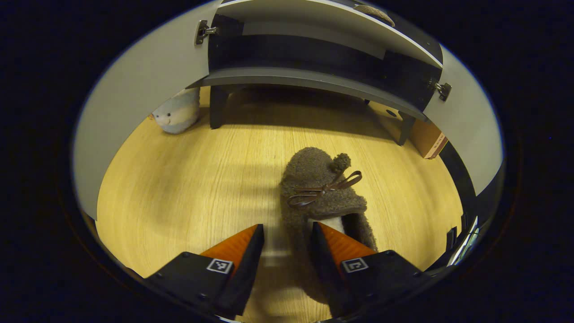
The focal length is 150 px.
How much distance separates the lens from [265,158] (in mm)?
236

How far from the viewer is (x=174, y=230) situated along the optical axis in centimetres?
13.5

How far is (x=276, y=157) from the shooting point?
0.240m

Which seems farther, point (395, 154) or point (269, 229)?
point (395, 154)

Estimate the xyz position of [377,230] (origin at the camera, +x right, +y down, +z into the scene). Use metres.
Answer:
(0.145, 0.120, 0.172)

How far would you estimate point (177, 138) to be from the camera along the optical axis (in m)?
0.243

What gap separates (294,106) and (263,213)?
30.5 cm

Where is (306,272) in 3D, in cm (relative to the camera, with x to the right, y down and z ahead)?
(2.4, 15.2, 12.8)

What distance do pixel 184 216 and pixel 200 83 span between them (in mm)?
239

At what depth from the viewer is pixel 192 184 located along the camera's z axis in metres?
0.187

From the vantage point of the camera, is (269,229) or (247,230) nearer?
(247,230)

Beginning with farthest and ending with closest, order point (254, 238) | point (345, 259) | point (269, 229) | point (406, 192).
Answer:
point (406, 192) > point (269, 229) > point (254, 238) > point (345, 259)

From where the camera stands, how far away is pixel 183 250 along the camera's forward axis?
0.120 m

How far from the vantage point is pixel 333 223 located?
16.7cm

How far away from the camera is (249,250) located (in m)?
0.087

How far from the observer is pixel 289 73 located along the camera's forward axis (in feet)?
0.660

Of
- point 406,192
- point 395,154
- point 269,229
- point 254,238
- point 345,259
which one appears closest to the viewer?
point 345,259

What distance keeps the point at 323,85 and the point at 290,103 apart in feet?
0.582

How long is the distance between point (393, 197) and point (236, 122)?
0.369 m

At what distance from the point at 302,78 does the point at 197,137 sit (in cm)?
23.3

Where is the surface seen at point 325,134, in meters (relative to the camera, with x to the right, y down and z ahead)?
(0.084, -0.073, 0.295)

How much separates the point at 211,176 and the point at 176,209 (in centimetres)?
8.5
